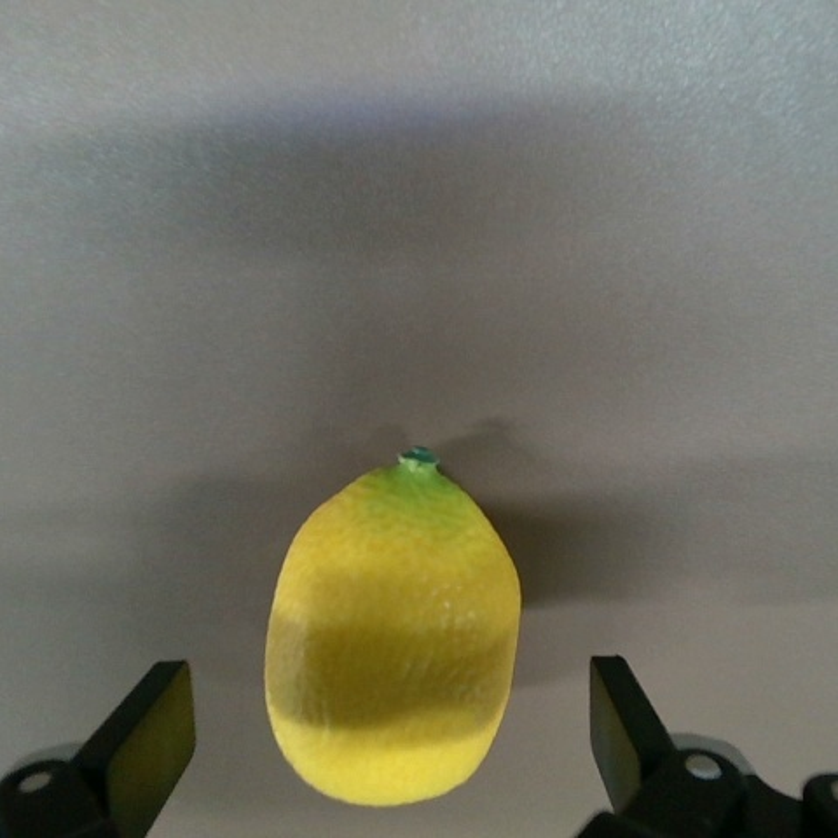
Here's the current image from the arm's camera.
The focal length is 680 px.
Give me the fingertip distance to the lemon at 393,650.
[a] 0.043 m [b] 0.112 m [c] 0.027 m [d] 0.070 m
c
